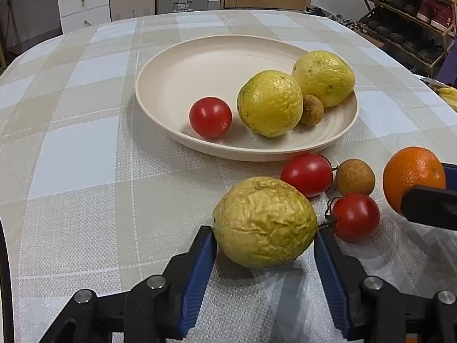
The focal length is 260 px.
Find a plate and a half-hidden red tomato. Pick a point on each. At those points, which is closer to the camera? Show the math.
Plate: at (189, 71), depth ≈ 26.0 cm
Half-hidden red tomato: at (209, 116), depth ≈ 18.6 cm
Compare the depths: 18.6 < 26.0
Closer: half-hidden red tomato
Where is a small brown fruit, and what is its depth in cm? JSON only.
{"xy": [314, 111], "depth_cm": 21.3}
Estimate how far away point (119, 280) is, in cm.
12.0
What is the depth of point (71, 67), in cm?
27.1
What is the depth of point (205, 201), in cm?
16.8
